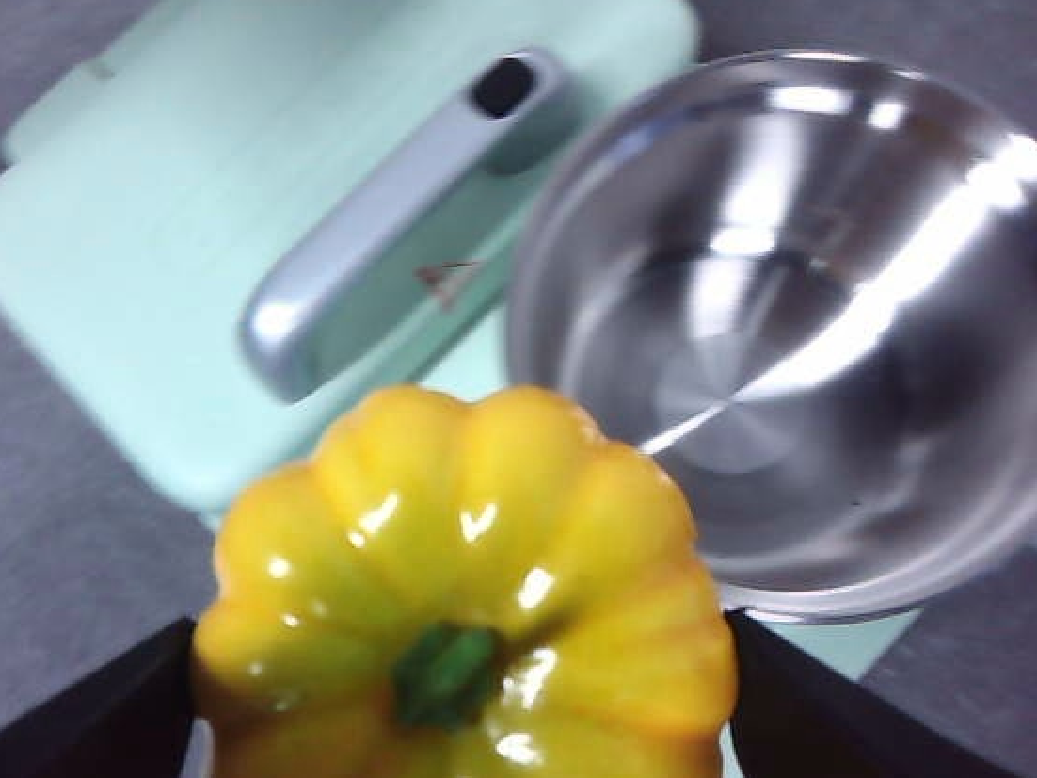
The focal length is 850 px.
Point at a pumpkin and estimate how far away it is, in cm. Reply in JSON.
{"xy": [469, 639], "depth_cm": 10.0}
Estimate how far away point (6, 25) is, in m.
0.45
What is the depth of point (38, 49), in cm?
44.0
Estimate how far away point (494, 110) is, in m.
0.26
